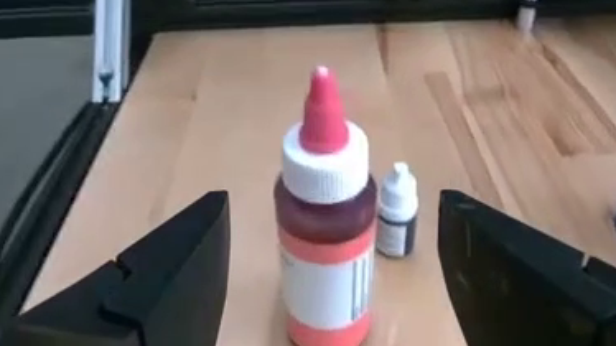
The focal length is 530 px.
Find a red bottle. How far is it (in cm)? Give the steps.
Position in the image: (325, 185)
Edges: (275, 210), (373, 214)
Apparent size = sqrt((373 - 275)**2 + (214 - 210)**2) = 98 px
Real size ~ 3.2 cm
Depth = focal length * real size / apparent size = 530 * 3.2 / 98 = 17.3 cm
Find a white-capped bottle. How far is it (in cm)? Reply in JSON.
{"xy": [399, 190], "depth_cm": 22.7}
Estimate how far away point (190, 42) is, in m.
0.438
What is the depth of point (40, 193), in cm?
29.5
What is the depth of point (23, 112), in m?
1.957
